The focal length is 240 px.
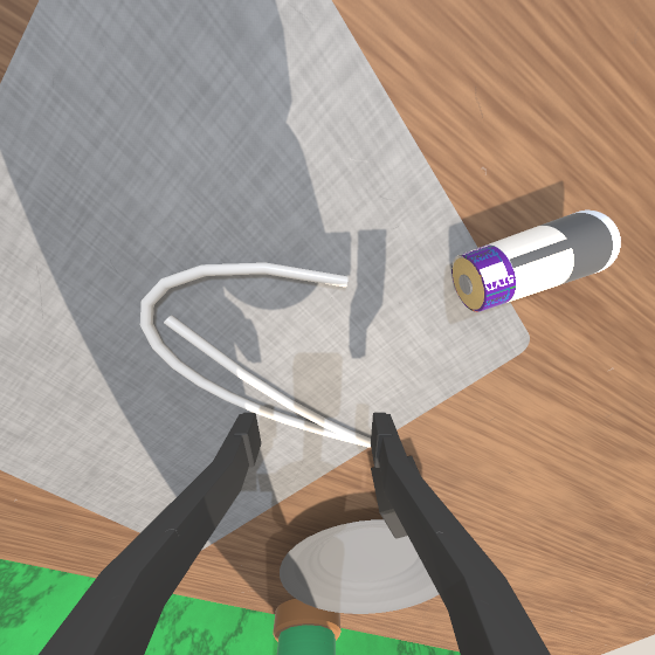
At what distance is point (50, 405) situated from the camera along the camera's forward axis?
0.584ft

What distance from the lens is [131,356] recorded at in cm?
16.3

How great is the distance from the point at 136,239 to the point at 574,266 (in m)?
0.226

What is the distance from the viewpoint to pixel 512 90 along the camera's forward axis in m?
0.113

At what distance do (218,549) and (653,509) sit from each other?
47.0 centimetres

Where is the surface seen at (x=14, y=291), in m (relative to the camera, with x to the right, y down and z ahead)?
(-0.189, -0.022, 0.143)

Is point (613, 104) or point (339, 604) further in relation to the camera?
point (339, 604)

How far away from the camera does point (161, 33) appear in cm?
10.1

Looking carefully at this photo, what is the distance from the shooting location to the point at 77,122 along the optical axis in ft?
0.368

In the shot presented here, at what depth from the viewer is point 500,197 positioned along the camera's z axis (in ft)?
0.428

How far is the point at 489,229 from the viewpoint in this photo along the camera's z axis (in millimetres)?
137

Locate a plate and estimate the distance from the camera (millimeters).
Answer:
(357, 570), 281 millimeters

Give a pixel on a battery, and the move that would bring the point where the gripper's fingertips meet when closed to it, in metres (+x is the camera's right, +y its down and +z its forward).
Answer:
(536,260), offset (0.105, -0.087, -0.020)

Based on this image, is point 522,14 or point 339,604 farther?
point 339,604

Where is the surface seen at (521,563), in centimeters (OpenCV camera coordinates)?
(23.7, 28.9, 29.2)

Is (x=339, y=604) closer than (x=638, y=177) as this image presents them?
No

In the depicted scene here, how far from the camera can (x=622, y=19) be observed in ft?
0.341

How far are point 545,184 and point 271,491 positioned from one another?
0.995 feet

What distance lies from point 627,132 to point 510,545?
0.388 metres
